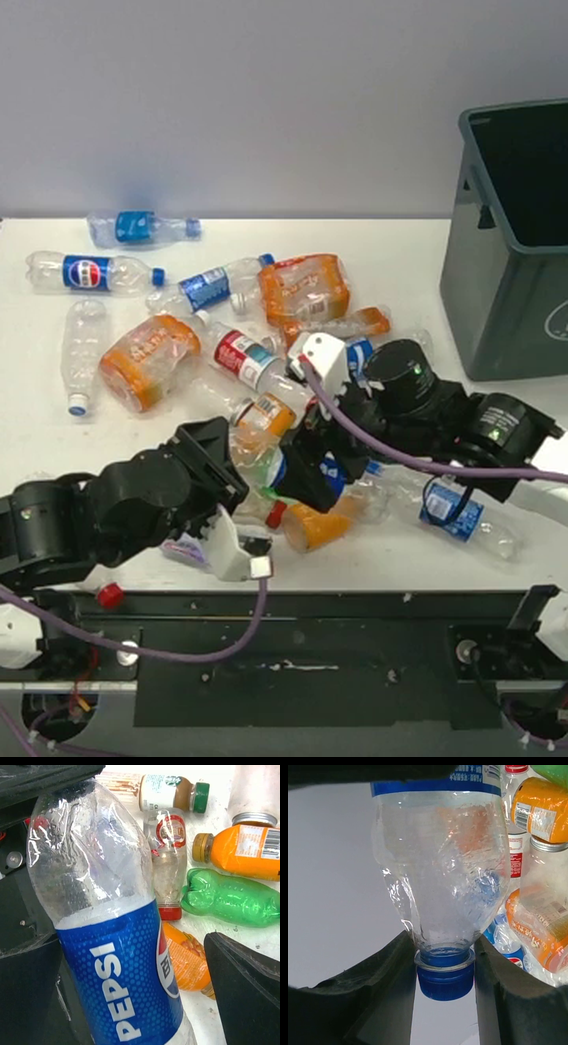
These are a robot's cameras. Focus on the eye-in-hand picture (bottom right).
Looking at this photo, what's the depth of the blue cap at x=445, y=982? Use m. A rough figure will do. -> 0.11 m
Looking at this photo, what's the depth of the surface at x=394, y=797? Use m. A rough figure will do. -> 0.09 m
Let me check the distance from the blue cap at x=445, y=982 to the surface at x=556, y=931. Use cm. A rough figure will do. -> 32 cm
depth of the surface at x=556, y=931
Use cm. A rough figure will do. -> 37 cm
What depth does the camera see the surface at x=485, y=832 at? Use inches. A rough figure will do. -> 3 in
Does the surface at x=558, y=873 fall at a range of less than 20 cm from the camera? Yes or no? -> no
